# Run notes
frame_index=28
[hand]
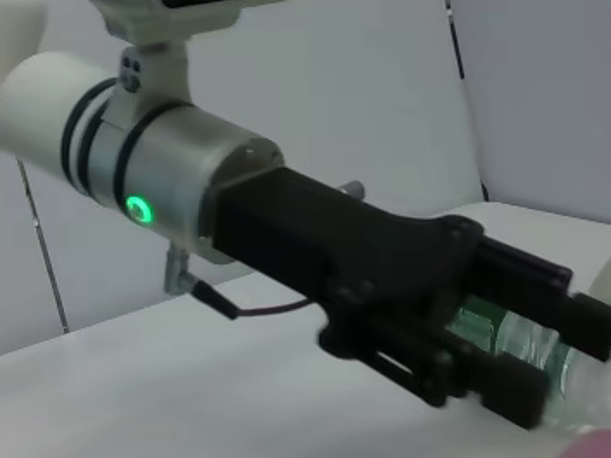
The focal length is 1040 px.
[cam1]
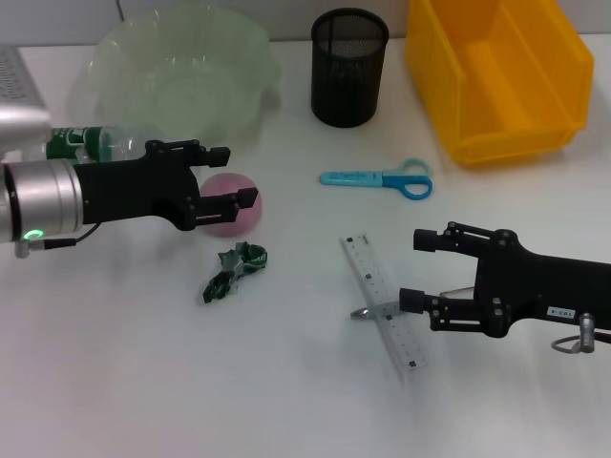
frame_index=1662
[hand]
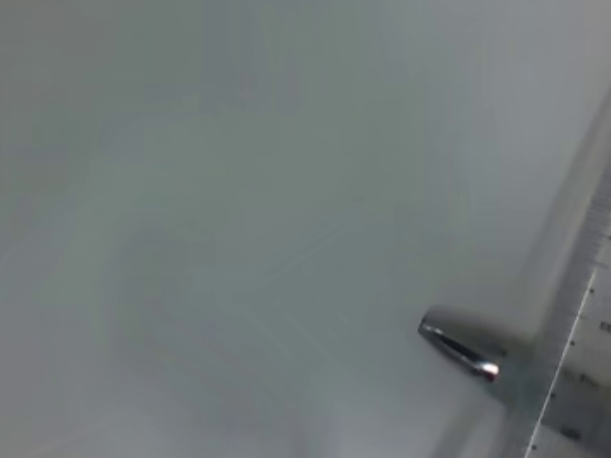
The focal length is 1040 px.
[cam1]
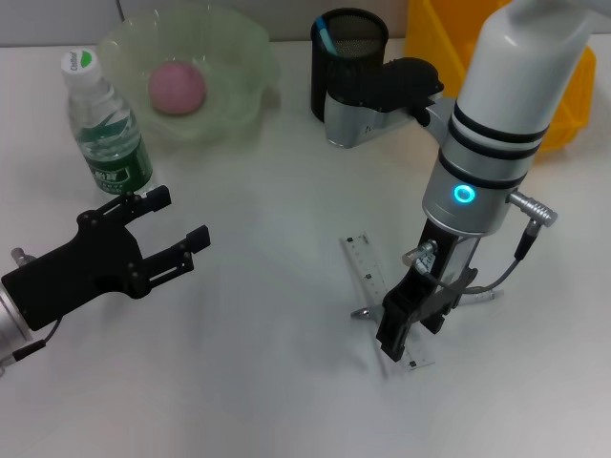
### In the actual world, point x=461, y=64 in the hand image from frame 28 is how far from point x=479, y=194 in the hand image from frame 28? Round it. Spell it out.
Twelve centimetres

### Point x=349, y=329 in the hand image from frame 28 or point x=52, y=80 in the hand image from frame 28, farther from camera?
Point x=52, y=80 in the hand image from frame 28

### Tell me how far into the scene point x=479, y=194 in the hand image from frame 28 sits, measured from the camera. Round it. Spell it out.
Ninety-seven centimetres

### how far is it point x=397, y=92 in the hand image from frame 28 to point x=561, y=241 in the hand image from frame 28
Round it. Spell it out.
Twenty-two centimetres

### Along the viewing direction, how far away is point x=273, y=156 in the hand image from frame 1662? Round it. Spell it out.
Twenty centimetres

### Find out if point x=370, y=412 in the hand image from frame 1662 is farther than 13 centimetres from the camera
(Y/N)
Y

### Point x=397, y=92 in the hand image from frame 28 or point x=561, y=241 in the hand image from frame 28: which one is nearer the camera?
Point x=561, y=241 in the hand image from frame 28

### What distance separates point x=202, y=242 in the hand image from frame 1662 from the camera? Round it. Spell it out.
Twenty-one centimetres

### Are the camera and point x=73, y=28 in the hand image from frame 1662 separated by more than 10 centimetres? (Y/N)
Y

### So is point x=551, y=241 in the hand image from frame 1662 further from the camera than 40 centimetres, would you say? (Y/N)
N

